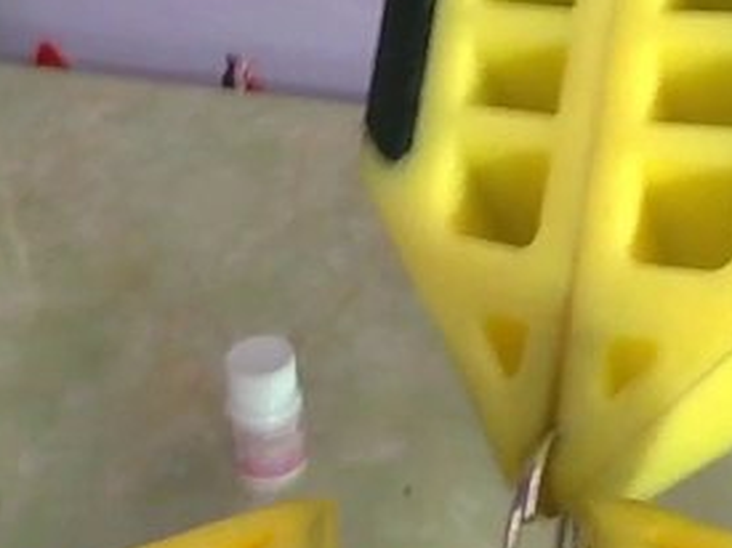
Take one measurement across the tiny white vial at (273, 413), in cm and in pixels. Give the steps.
Actual size ≈ 2.6 cm
Edges: (230, 417), (302, 412)
Size in the image = sqrt((302 - 230)^2 + (417 - 412)^2) = 72 px
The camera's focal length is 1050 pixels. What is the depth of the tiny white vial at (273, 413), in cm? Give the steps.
Depth = focal length * actual size / size in the image = 1050 * 2.6 / 72 = 37.9 cm
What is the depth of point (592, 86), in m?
0.101
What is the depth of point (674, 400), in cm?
9.3
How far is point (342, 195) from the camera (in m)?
0.611
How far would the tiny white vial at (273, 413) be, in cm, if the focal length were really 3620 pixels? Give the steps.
Depth = focal length * actual size / size in the image = 3620 * 2.6 / 72 = 130.7 cm
